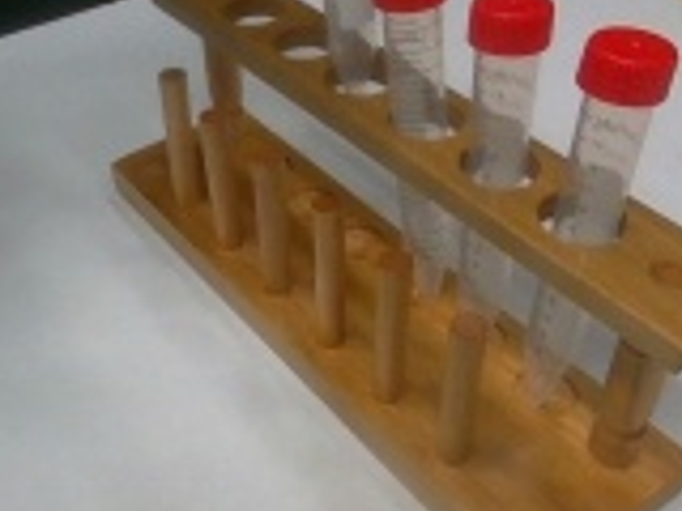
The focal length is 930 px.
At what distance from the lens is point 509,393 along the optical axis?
297 millimetres

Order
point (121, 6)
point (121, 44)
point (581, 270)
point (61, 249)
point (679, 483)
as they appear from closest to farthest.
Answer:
point (581, 270) → point (679, 483) → point (61, 249) → point (121, 44) → point (121, 6)

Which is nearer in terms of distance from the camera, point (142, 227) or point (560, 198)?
point (560, 198)

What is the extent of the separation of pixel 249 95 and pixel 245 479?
223 millimetres

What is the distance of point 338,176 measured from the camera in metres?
0.406

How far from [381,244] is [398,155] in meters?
0.078

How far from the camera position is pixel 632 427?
10.39 inches

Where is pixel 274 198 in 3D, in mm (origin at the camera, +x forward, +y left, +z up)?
(298, 22, 18)

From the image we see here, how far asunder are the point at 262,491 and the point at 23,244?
156mm

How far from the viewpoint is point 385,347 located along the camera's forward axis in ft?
0.904

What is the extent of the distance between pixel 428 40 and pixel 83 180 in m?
0.195

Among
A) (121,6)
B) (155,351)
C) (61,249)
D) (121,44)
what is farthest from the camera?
(121,6)

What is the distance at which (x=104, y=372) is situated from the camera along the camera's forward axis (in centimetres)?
32.0

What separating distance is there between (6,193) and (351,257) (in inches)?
6.32

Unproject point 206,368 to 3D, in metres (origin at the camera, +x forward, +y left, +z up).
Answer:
(0.322, 0.048, -0.040)

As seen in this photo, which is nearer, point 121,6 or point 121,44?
point 121,44

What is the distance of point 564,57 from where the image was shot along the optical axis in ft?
1.566

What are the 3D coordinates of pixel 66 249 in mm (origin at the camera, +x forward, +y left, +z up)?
(368, 112, 3)

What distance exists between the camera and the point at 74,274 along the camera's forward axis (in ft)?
1.171

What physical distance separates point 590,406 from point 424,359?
2.09 inches

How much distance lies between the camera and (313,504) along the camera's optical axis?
282 millimetres

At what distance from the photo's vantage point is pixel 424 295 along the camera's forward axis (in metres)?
0.328

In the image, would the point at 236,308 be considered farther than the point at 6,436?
Yes
